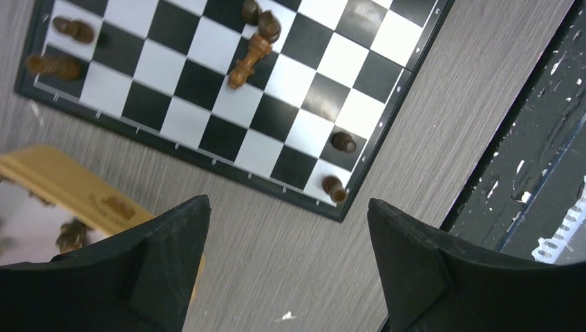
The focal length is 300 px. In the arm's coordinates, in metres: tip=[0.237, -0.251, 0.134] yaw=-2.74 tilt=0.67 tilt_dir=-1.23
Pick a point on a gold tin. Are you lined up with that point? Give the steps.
Gold tin: pixel (70, 187)
Going straight down, the gripper lands at: (281, 163)
Offset right in the image ≈ -0.160 m
Offset up in the image ≈ -0.013 m
Image right, in the arm's axes = (cos(yaw), sin(yaw)) = (cos(-2.74), sin(-2.74)) = (-0.920, -0.391)
Image up, in the arm's axes = (-sin(yaw), cos(yaw)) = (0.391, -0.920)
Move = offset right × image right + offset up × image up = -0.160 × (-0.920, -0.391) + (-0.013) × (0.391, -0.920) = (0.142, 0.075) m
Target = tip + move = (0.237, -0.251) + (0.142, 0.075) = (0.379, -0.176) m
Length of the move = √(0.142² + 0.075²) = 0.161 m
Lined up (within 0.02 m)? 0.161 ≥ 0.02, so no
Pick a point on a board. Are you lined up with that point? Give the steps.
Board: pixel (159, 66)
Going straight down, the gripper lands at: (281, 163)
Offset right in the image ≈ -0.093 m
Offset up in the image ≈ 0.077 m
Image right, in the arm's axes = (cos(yaw), sin(yaw)) = (cos(-2.74), sin(-2.74)) = (-0.920, -0.391)
Image up, in the arm's axes = (-sin(yaw), cos(yaw)) = (0.391, -0.920)
Move = offset right × image right + offset up × image up = -0.093 × (-0.920, -0.391) + 0.077 × (0.391, -0.920) = (0.116, -0.034) m
Target = tip + move = (0.237, -0.251) + (0.116, -0.034) = (0.353, -0.285) m
Length of the move = √(0.116² + (-0.034)²) = 0.121 m
Lined up (within 0.02 m)? 0.121 ≥ 0.02, so no
